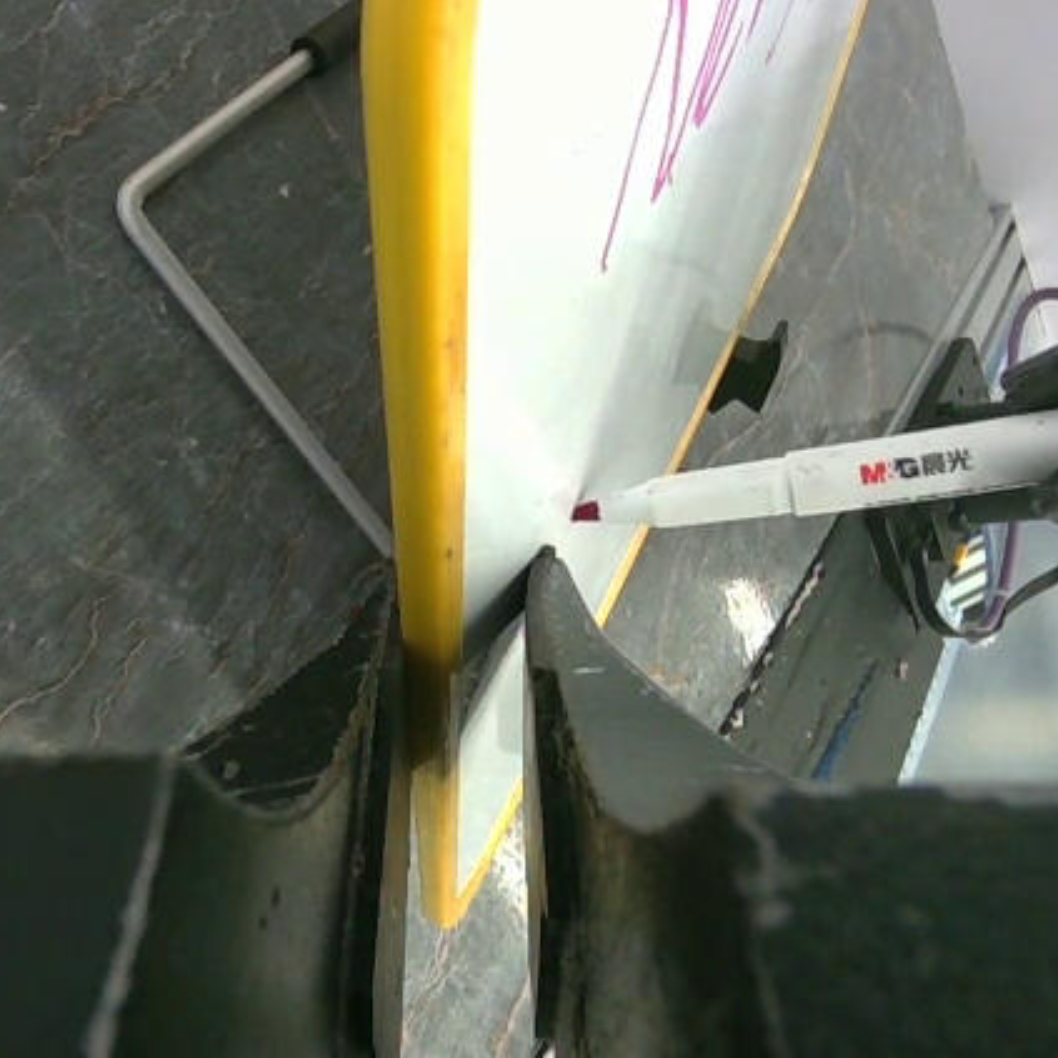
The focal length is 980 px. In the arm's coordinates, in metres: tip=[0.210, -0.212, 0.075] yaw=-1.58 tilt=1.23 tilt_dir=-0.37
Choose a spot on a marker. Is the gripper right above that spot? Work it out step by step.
Marker: at (1014, 451)
Where the gripper would land: (220, 610)
Error right in the image ≈ 0.043 m
Error up in the image ≈ 0.017 m
Image right, in the arm's axes = (cos(yaw), sin(yaw)) = (cos(-1.58), sin(-1.58)) = (-0.009, -1.000)
Image up, in the arm's axes = (-sin(yaw), cos(yaw)) = (1.000, -0.009)
Move = error right × image right + error up × image up = 0.043 × (-0.009, -1.000) + 0.017 × (1.000, -0.009) = (0.017, -0.043) m
New position = tip + move = (0.210, -0.212) + (0.017, -0.043) = (0.227, -0.255) m
Length of the move = √(0.017² + (-0.043)²) = 0.046 m
Lined up (within 0.02 m)? 0.046 ≥ 0.02, so no
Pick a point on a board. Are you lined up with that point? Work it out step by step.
Board: at (609, 38)
Where the gripper would land: (220, 610)
Error right in the image ≈ -0.041 m (measured parallel to the ground, though from here the point appears right of the landing spot)
Error up in the image ≈ 0.044 m
Image right, in the arm's axes = (cos(yaw), sin(yaw)) = (cos(-1.58), sin(-1.58)) = (-0.009, -1.000)
Image up, in the arm's axes = (-sin(yaw), cos(yaw)) = (1.000, -0.009)
Move = error right × image right + error up × image up = -0.041 × (-0.009, -1.000) + 0.044 × (1.000, -0.009) = (0.044, 0.041) m
New position = tip + move = (0.210, -0.212) + (0.044, 0.041) = (0.254, -0.171) m
Length of the move = √(0.044² + 0.041²) = 0.060 m
Lined up (within 0.02 m)? 0.060 ≥ 0.02, so no
